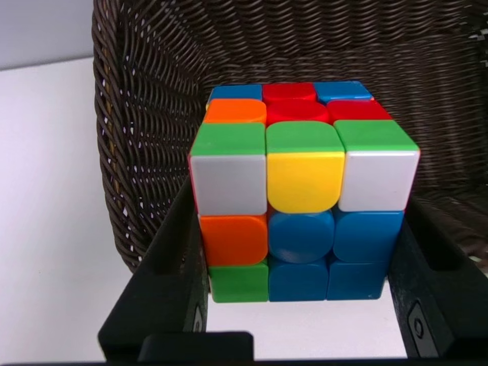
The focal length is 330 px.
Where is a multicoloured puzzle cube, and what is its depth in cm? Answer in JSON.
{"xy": [305, 156], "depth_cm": 8.5}
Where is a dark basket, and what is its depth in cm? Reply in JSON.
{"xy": [473, 67], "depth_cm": 25.8}
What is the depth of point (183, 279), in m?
0.08
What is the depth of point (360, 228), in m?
0.10
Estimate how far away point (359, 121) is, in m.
0.10
